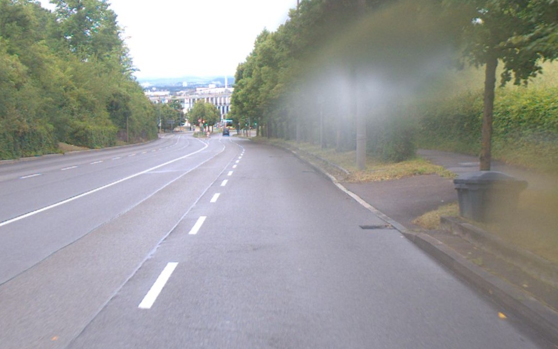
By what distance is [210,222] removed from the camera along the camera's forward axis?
15637mm

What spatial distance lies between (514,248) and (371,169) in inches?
702

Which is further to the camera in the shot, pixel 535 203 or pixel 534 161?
pixel 534 161

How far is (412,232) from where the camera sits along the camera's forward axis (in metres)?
13.6

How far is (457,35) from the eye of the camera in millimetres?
14690

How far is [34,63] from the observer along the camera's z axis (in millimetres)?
56251

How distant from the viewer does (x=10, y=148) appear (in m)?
40.9

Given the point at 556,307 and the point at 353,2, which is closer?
the point at 556,307

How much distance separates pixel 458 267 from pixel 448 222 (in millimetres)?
2858

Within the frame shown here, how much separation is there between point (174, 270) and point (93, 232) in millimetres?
4165

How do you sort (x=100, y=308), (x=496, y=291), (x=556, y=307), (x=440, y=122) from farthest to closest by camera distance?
(x=440, y=122), (x=496, y=291), (x=100, y=308), (x=556, y=307)

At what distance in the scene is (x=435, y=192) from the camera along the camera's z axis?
775 inches

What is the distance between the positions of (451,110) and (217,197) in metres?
17.9

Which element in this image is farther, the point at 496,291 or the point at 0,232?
the point at 0,232

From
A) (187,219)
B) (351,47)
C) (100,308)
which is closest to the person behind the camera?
(100,308)

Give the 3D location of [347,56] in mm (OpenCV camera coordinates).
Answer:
(2338, -3826, 30568)

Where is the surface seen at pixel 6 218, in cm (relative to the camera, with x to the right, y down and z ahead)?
(-472, 73, 1575)

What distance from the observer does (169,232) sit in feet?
46.0

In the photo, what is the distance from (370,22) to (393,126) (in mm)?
3991

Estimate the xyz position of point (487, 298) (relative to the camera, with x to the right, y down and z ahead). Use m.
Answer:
(1.95, 1.10, 8.51)

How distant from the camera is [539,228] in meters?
11.3

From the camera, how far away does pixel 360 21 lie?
89.5 feet

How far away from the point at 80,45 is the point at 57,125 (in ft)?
78.2
